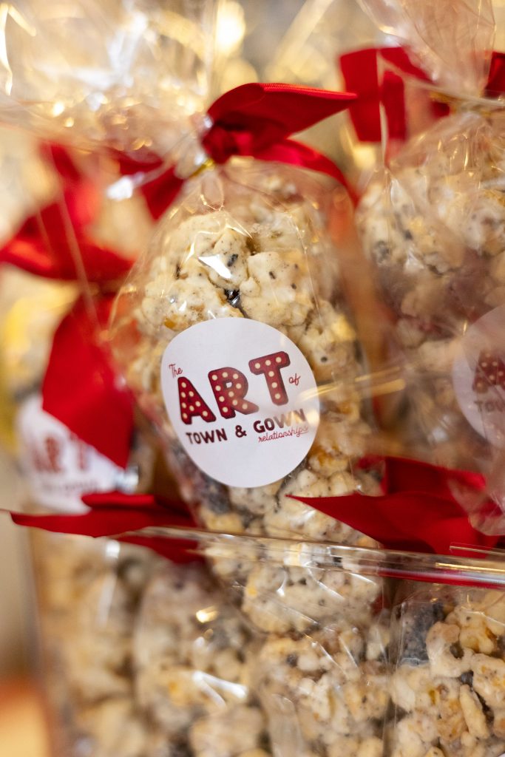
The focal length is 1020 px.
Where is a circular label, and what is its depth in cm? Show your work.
Position in the image: (240, 400)
Endpoints: (196, 325), (284, 475)
Apparent span = √((284 - 196)² + (475 - 325)²) = 174 px
Physical span ≈ 5.1 cm
Depth = focal length · physical span / apparent span = 1020 · 5.1 / 174 = 29.9 cm
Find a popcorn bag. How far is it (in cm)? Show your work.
Position in the image: (248, 327)
Endpoints: (240, 89), (255, 531)
Apparent span = √((255 - 240)² + (531 - 89)²) = 442 px
Physical span ≈ 13.4 cm
Depth = focal length · physical span / apparent span = 1020 · 13.4 / 442 = 30.9 cm
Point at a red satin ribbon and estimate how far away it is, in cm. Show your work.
Position in the image: (251, 135)
Endpoints: (123, 171), (353, 94)
Apparent span = √((353 - 123)² + (171 - 94)²) = 243 px
Physical span ≈ 7.8 cm
Depth = focal length · physical span / apparent span = 1020 · 7.8 / 243 = 32.7 cm
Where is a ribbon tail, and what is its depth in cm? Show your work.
Position in the image: (116, 530)
Endpoints: (8, 511), (196, 543)
Apparent span = √((196 - 8)² + (543 - 511)²) = 191 px
Physical span ≈ 6.2 cm
Depth = focal length · physical span / apparent span = 1020 · 6.2 / 191 = 33.1 cm
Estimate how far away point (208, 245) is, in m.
0.304
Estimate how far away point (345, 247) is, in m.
0.350
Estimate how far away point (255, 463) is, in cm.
30.5
